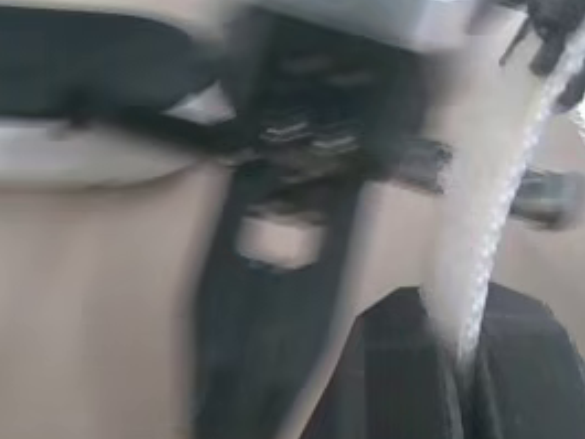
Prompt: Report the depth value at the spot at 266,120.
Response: It's about 0.183m away.

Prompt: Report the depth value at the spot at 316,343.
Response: It's about 0.177m away.

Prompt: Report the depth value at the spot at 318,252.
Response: It's about 0.183m away.

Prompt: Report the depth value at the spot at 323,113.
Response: It's about 0.178m away.

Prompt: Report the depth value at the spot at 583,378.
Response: It's about 0.067m away.

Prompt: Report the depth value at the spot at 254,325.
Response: It's about 0.177m away.

